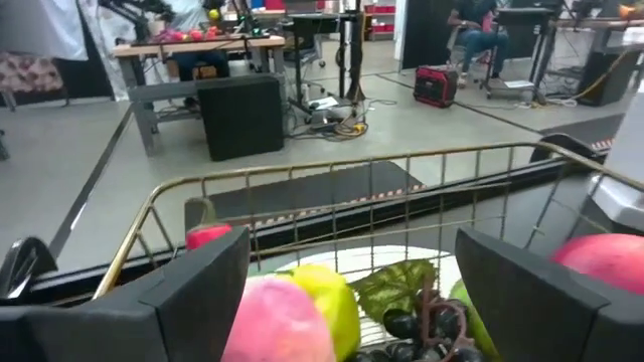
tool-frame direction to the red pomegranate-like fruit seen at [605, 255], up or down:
Down.
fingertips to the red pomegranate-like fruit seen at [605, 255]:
13.0 cm.
